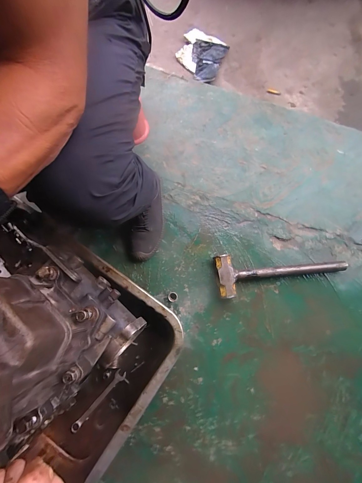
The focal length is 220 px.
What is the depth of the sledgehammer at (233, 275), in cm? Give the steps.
Edges: (215, 266), (348, 266)
Real size across the view ≈ 35.8 cm
Size in pixels = 348 − 215 = 133 px
Distance from the camera = focal length × real size / size in pixels = 220 × 35.8 / 133 = 59.2 cm
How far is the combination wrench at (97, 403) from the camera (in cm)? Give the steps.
Edges: (126, 372), (75, 433)
Real size across the view ≈ 19.5 cm
Size in pixels = √((126 − 75)² + (433 − 372)²) = 80 px
Distance from the camera = focal length × real size / size in pixels = 220 × 19.5 / 80 = 53.6 cm
